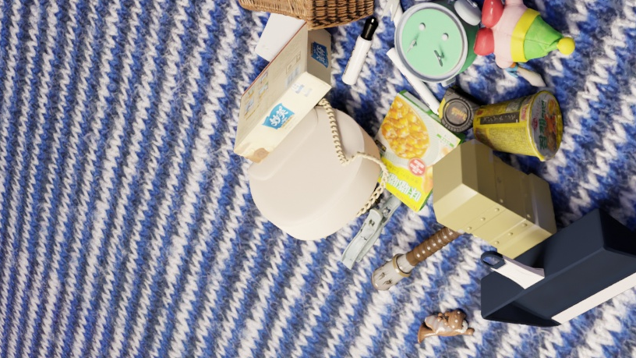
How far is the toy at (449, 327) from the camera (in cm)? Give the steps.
Endpoints: (417, 338), (474, 329)
Actual span ≈ 10.0 cm
Span in the image = √((474 − 417)² + (338 − 329)²) = 58 px
Focal length ≈ 720 px
Distance from the camera = focal length × actual span / span in the image = 720 × 10.0 / 58 = 124.1 cm
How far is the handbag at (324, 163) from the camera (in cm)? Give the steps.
Endpoints: (270, 222), (367, 132)
Actual span ≈ 21.7 cm
Span in the image = √((367 − 270)² + (222 − 132)²) = 132 px
Distance from the camera = focal length × actual span / span in the image = 720 × 21.7 / 132 = 118.4 cm
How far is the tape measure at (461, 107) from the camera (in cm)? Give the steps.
Endpoints: (466, 93), (449, 130)
Actual span ≈ 6.3 cm
Span in the image = √((466 − 449)² + (130 − 93)²) = 41 px
Distance from the camera = focal length × actual span / span in the image = 720 × 6.3 / 41 = 110.6 cm
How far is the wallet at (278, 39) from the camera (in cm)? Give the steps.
Endpoints: (293, 17), (259, 56)
Actual span ≈ 9.1 cm
Span in the image = √((293 − 259)² + (56 − 17)²) = 52 px
Distance from the camera = focal length × actual span / span in the image = 720 × 9.1 / 52 = 126.0 cm
